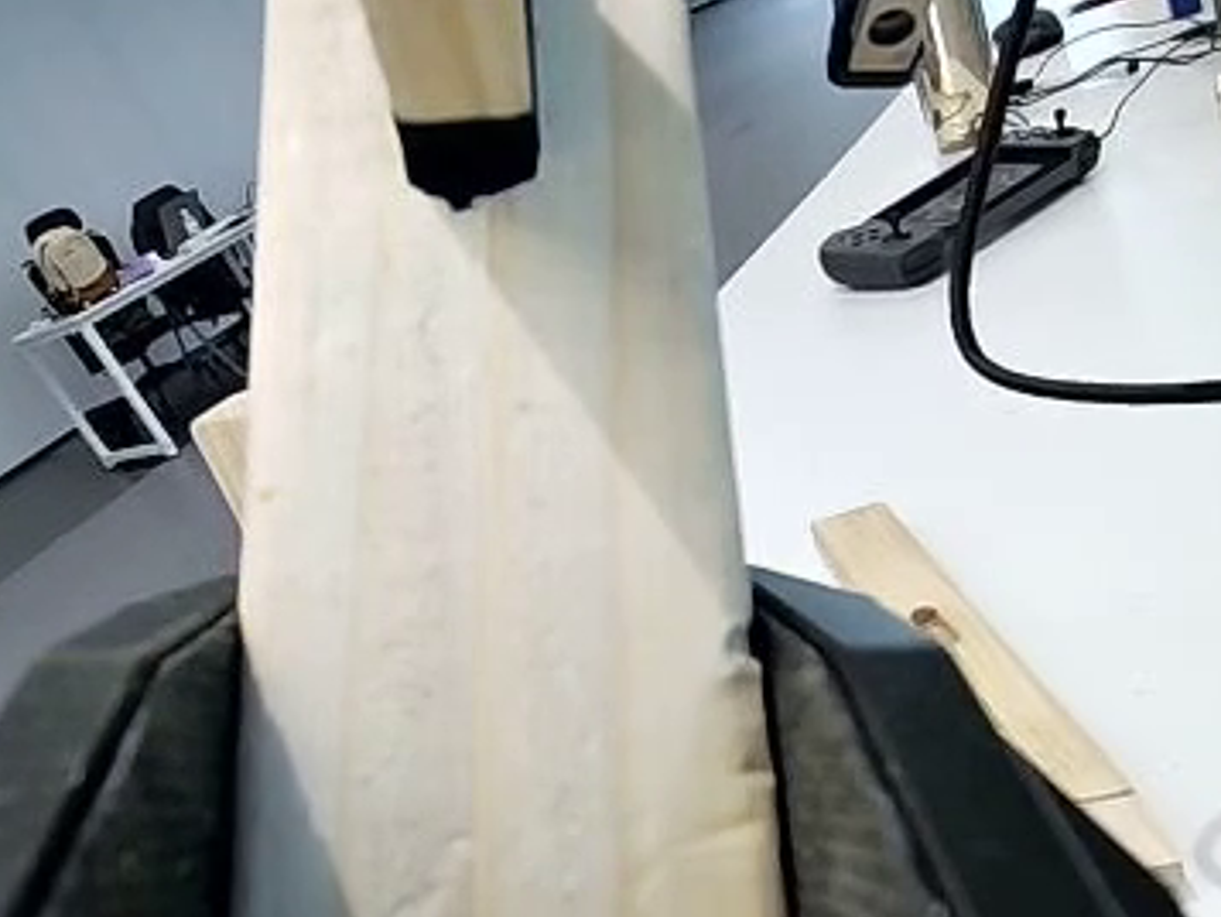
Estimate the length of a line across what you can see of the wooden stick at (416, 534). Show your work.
Physical size ≈ 3.9 cm
Edge pixels: (246, 536), (732, 531)
Apparent size = √((732 - 246)² + (536 - 531)²) = 486 px
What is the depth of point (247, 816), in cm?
7.7
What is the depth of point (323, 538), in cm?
8.3
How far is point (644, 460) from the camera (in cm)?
8.3
